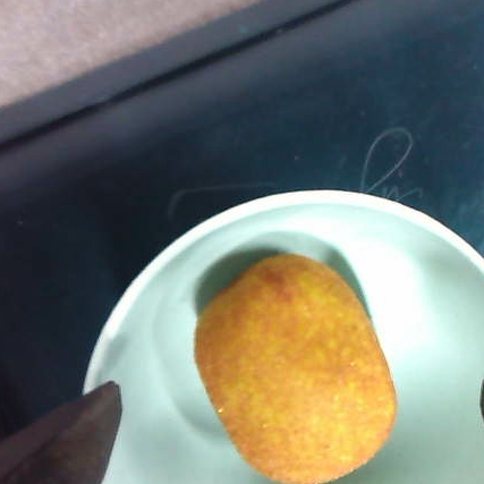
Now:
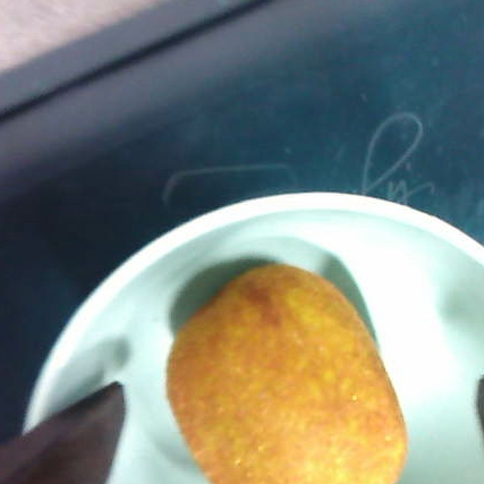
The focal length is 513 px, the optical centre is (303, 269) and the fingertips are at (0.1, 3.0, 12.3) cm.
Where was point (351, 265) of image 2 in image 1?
[350, 257]
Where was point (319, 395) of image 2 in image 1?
[323, 359]
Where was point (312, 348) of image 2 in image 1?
[319, 321]
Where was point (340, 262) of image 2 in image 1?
[341, 254]
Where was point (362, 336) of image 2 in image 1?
[359, 313]
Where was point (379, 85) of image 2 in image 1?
[375, 104]
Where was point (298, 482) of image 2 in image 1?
[305, 432]
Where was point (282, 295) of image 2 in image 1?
[294, 277]
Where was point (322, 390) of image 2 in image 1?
[327, 356]
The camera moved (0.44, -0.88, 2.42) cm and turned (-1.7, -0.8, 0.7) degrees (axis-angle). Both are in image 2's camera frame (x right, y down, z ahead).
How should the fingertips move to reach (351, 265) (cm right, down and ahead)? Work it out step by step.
In image 1: (350, 257)
Lens distortion: small
Without the rotation = (350, 257) rotated by (1.7, 0.8, -0.7) degrees = (357, 241)
Disparity in y = 241 - 265 = -24 px
Pixels from centre = 241 - 269 = -28 px
Depth = (focal length * move down - pixels from centre * move ahead) / disparity = (513 * (-0.88) - (-28) * 2.42) / (-24) = (-451.44 - (-67.76)) / (-24) = -383.68 / (-24) = 16.0 cm
Right of the camera = (x - centre x) * depth / focal length = (351 - 303) * 16.0 / 513 = 1.5 cm
Down from the camera = (y - centre y) * depth / focal length = (265 - 269) * 16.0 / 513 = -0.1 cm
Offset = (right, down, depth) - fingertips = (1.5, -0.1, 16.0) - (0.1, 3.0, 12.3) = (1.4, -3.1, 3.7) cm
Between the fingers? no
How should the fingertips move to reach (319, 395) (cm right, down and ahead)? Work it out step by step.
In image 1: (323, 359)
Lens distortion: small
Without the rotation = (323, 359) rotated by (1.7, 0.8, -0.7) degrees = (331, 343)
Disparity in y = 343 - 395 = -52 px
Pixels from centre = 343 - 269 = 74 px
Depth = (focal length * move down - pixels from centre * move ahead) / disparity = (513 * (-0.88) - 74 * 2.42) / (-52) = (-451.44 - 179.08) / (-52) = -630.52 / (-52) = 12.1 cm
Right of the camera = (x - centre x) * depth / focal length = (319 - 303) * 12.1 / 513 = 0.4 cm
Down from the camera = (y - centre y) * depth / focal length = (395 - 269) * 12.1 / 513 = 3.0 cm
Offset = (right, down, depth) - fingertips = (0.4, 3.0, 12.1) - (0.1, 3.0, 12.3) = (0.3, 0.0, -0.2) cm
Between the fingers? yes
